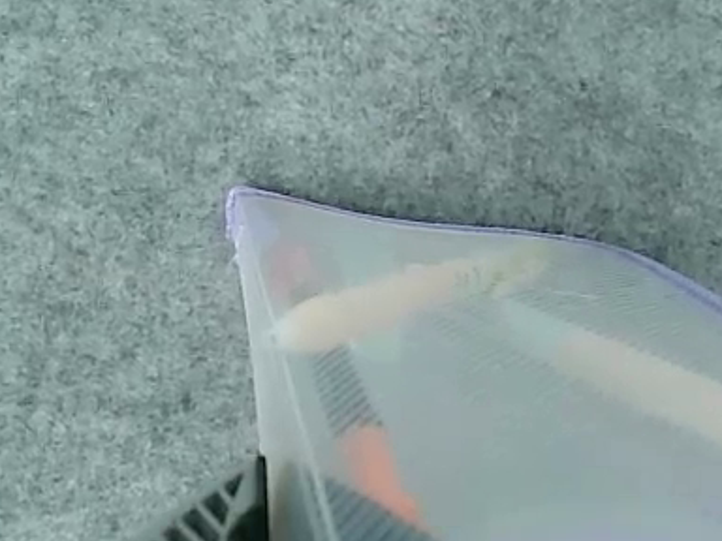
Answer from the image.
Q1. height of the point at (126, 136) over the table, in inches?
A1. It's 0.0 in up.

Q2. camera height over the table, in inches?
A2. It's 10.5 in up.

